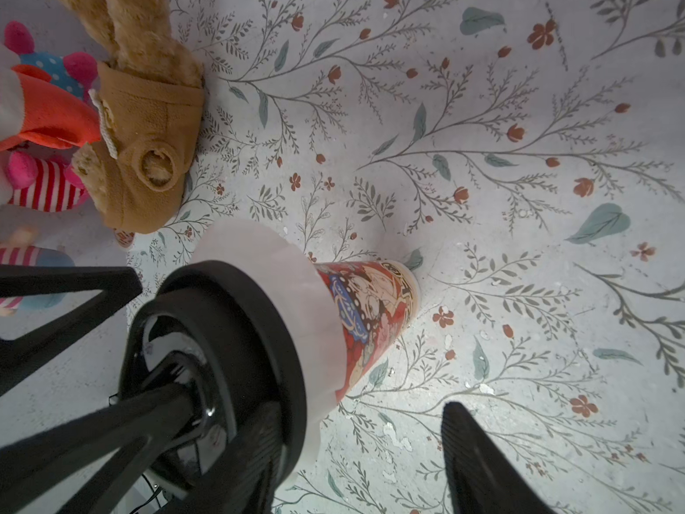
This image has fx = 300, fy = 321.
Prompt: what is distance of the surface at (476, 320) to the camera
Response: 22.8 cm

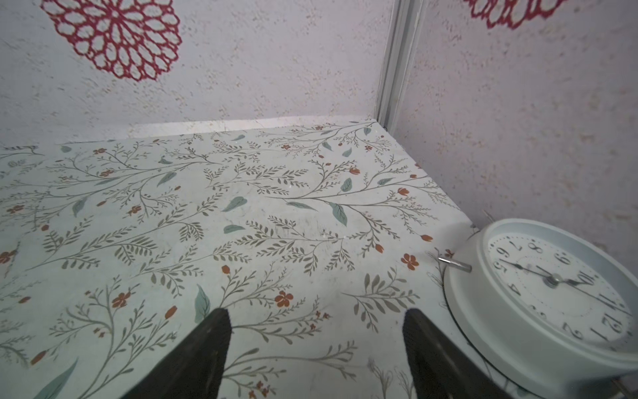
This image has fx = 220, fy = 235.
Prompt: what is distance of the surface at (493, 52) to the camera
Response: 27.6 cm

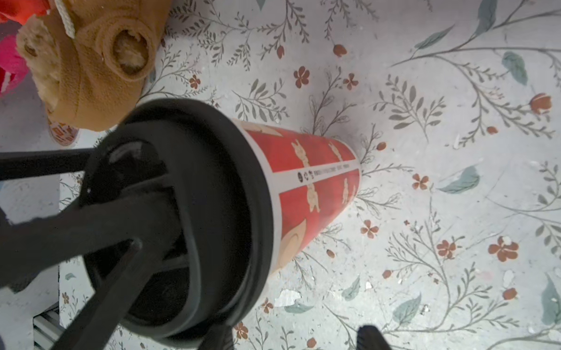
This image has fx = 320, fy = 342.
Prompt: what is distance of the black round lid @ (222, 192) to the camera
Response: 10.8 cm

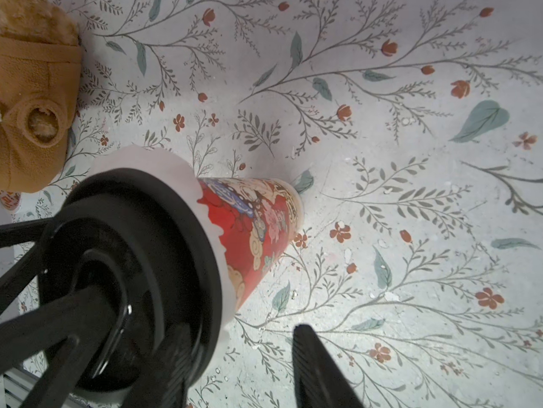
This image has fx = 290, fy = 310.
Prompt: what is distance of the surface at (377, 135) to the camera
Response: 23.4 cm

